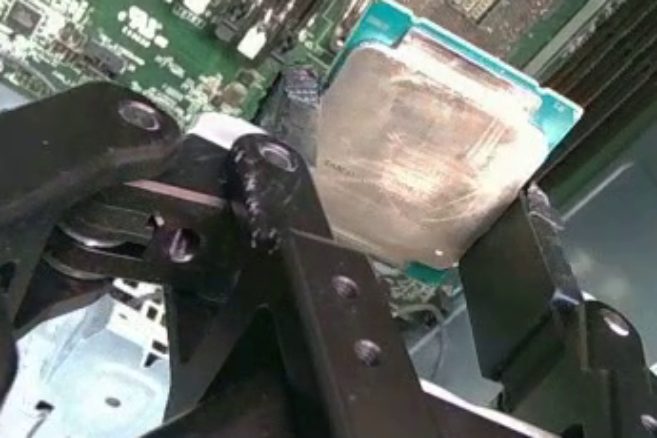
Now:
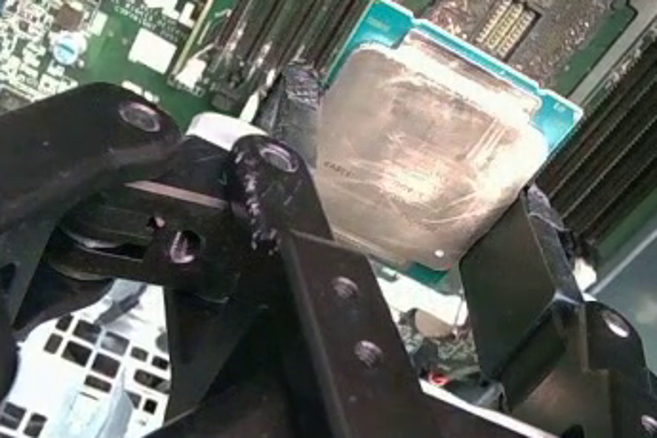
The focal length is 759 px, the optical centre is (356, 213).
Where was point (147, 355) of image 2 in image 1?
hidden
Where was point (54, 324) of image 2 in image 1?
hidden
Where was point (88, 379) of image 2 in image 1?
hidden
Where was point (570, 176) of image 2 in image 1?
hidden
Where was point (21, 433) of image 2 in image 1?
hidden
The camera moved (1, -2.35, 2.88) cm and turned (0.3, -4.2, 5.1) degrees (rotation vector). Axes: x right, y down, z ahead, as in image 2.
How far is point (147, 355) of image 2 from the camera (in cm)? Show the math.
Match in image 1: hidden, so can't triangulate
Depth: about 33.8 cm
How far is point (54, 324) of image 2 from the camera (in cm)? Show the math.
Match in image 1: hidden, so can't triangulate
Depth: about 32.2 cm
